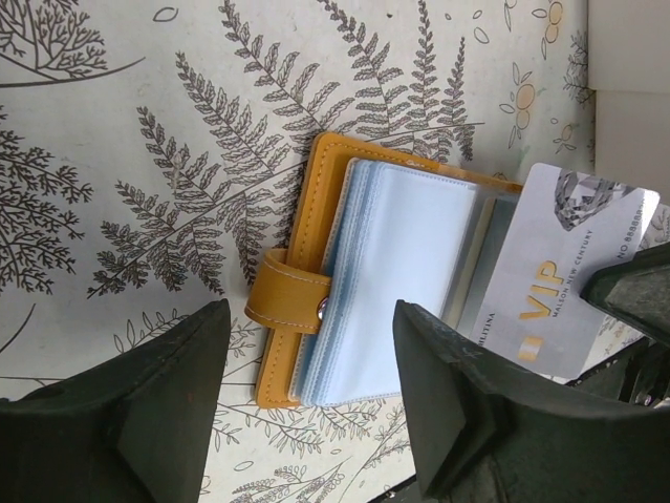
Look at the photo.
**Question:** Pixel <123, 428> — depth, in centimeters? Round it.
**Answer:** 7 centimeters

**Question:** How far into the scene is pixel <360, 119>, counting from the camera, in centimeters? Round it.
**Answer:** 16 centimeters

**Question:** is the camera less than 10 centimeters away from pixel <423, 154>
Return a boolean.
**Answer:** False

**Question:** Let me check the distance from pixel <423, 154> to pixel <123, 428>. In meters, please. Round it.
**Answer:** 0.15 meters

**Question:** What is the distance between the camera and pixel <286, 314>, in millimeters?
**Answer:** 148 millimeters

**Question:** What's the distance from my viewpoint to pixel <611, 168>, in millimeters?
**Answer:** 242 millimeters

